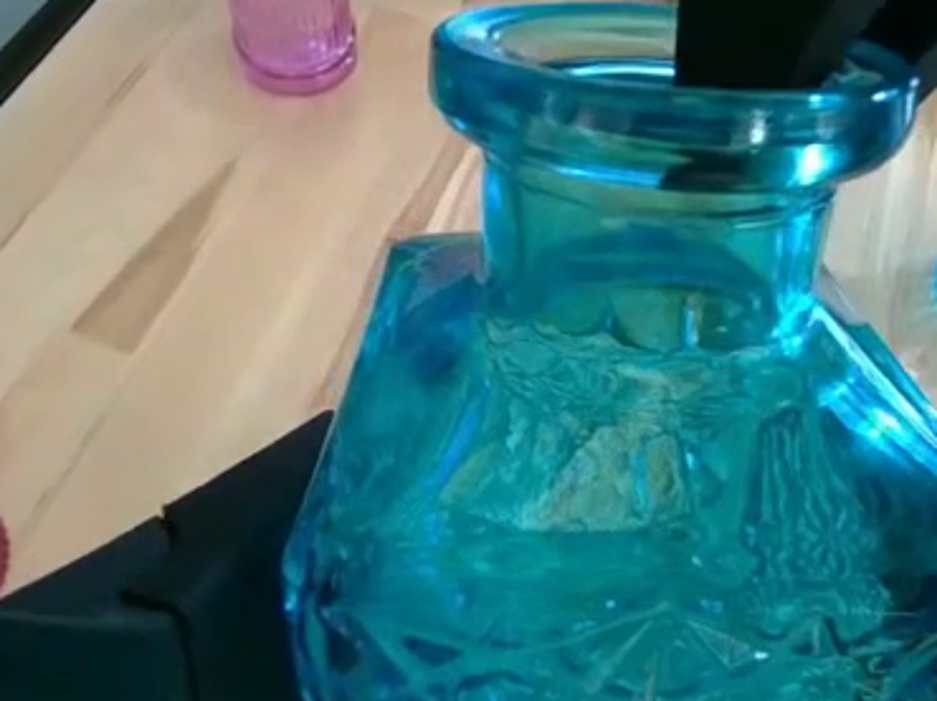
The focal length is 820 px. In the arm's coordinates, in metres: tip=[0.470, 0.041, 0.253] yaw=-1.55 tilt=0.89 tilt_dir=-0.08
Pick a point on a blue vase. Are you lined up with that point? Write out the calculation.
Blue vase: at (657, 545)
Spot straight below the gripper: (615, 440)
Gap right in the picture ≈ -0.005 m, ignoring height (the point only appears right of the landing spot because of the viewpoint)
Gap up in the picture ≈ -0.023 m
Picture right, in the arm's axes = (cos(yaw), sin(yaw)) = (cos(-1.55), sin(-1.55)) = (0.021, -1.000)
Picture up, in the arm's axes = (-sin(yaw), cos(yaw)) = (1.000, 0.021)
Move = gap right × picture right + gap up × picture up = -0.005 × (0.021, -1.000) + (-0.023) × (1.000, 0.021) = (-0.023, 0.005) m
Goal = tip + move = (0.470, 0.041) + (-0.023, 0.005) = (0.447, 0.046) m
Distance to move = √((-0.023)² + 0.005²) = 0.024 m
Lined up (within 0.02 m)? 0.024 ≥ 0.02, so no
